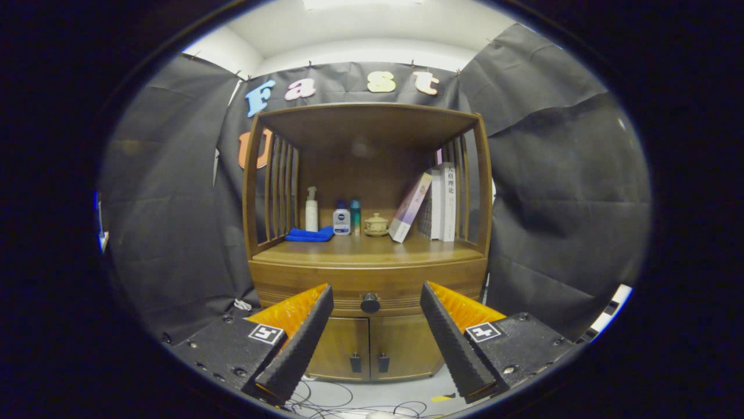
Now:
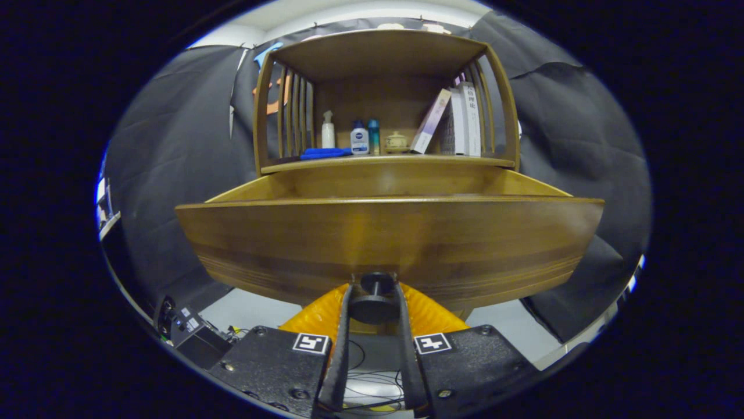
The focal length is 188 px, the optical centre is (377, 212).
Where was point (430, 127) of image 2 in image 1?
[410, 216]
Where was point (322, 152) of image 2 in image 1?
[306, 236]
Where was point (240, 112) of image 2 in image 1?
[225, 158]
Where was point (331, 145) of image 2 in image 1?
[314, 227]
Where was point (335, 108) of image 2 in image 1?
[319, 179]
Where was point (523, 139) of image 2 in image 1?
[497, 201]
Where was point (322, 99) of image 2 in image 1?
[307, 166]
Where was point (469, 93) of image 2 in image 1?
[450, 176]
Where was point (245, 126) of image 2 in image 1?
[229, 176]
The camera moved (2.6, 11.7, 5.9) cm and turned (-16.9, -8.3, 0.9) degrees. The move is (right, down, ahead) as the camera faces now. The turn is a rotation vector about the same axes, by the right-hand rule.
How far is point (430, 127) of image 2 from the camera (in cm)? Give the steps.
In image 1: (410, 216)
Lens distortion: too large to triangulate
Depth by eye ~ 43.7 cm
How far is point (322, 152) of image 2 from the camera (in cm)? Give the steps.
In image 1: (306, 236)
Lens distortion: too large to triangulate
Depth by eye ~ 51.1 cm
